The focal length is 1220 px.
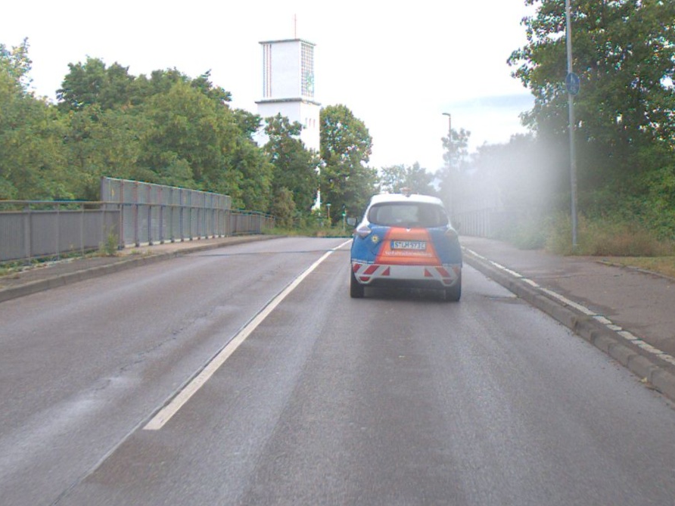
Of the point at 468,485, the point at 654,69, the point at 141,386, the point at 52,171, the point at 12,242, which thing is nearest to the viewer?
the point at 468,485

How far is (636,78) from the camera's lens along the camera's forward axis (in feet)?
128

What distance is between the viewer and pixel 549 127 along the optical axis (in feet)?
134

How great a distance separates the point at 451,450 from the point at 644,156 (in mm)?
33020

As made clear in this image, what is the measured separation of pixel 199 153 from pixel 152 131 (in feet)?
13.5

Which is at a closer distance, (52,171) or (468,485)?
(468,485)

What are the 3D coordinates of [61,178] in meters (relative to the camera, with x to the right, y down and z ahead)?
(-12.16, -3.13, 54.66)

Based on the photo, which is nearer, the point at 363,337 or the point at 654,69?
the point at 363,337

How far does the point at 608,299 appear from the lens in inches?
657

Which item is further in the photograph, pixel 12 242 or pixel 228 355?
pixel 12 242

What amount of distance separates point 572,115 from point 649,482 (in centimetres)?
3349

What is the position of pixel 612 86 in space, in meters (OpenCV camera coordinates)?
(8.93, -5.16, 39.13)

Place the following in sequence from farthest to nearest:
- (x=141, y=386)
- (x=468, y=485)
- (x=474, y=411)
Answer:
(x=141, y=386) > (x=474, y=411) > (x=468, y=485)

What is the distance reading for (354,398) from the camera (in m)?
9.39

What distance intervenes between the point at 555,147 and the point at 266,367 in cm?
3034

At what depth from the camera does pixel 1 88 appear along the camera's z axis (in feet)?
168

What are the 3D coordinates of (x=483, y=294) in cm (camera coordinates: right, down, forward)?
(237, 65, 1972)

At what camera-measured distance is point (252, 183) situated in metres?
71.2

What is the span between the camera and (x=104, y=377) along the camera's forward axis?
34.0 ft

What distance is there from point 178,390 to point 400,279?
8239mm

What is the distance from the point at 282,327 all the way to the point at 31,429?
20.3ft

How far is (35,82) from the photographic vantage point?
55037mm

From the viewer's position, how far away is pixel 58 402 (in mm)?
9127
